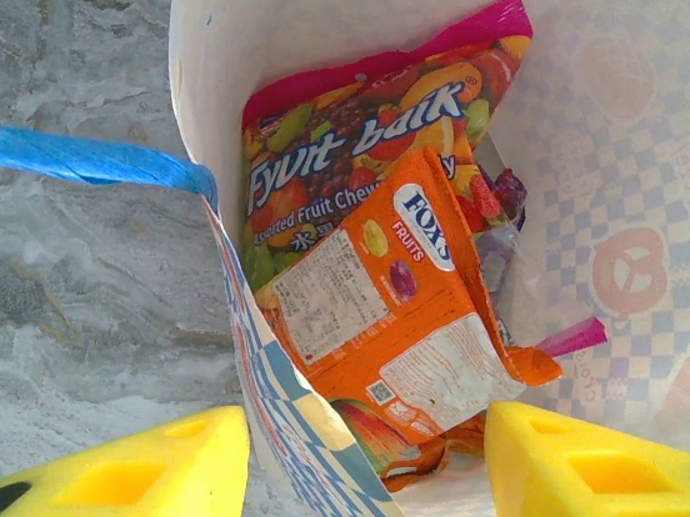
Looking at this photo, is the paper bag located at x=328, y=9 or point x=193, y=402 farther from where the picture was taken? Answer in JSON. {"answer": "point x=193, y=402"}
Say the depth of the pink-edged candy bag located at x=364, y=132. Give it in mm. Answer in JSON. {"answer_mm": 271}
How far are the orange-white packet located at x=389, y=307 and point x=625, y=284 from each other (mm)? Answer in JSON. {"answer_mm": 146}
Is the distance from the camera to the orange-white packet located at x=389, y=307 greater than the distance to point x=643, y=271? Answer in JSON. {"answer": false}
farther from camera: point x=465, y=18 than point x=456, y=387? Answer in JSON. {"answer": true}
